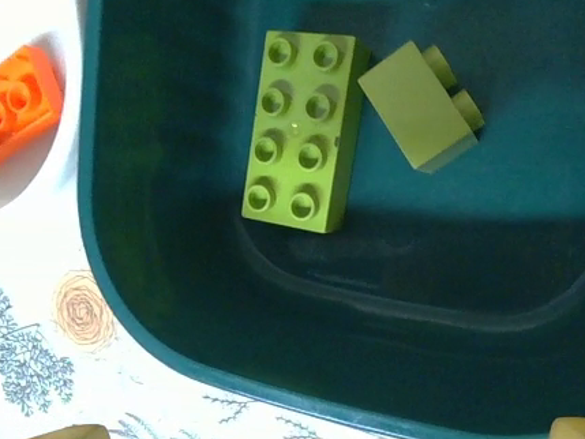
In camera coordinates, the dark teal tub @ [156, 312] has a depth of sixteen centimetres.
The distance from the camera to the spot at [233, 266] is twenty centimetres.
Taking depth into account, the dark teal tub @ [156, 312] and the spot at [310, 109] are eight centimetres apart.
